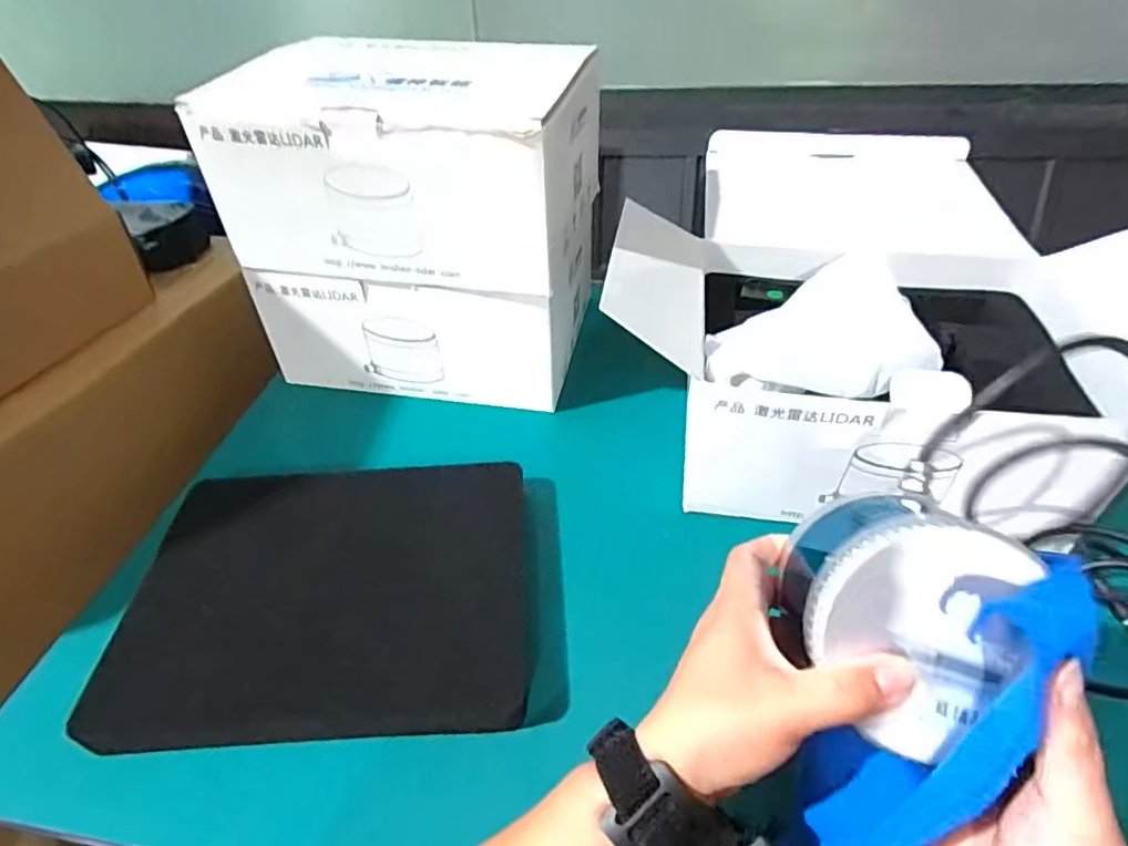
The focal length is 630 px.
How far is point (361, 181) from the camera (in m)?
0.46
